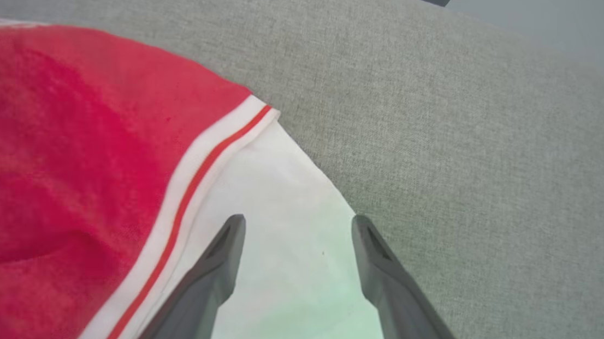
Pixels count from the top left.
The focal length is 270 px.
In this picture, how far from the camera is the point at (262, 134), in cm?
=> about 14.6 centimeters
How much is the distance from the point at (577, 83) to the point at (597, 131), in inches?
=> about 1.3 inches
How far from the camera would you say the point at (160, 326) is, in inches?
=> about 2.3 inches
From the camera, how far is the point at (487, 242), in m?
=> about 0.138 meters
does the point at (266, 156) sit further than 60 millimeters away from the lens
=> yes
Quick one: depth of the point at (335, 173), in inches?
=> about 5.5 inches
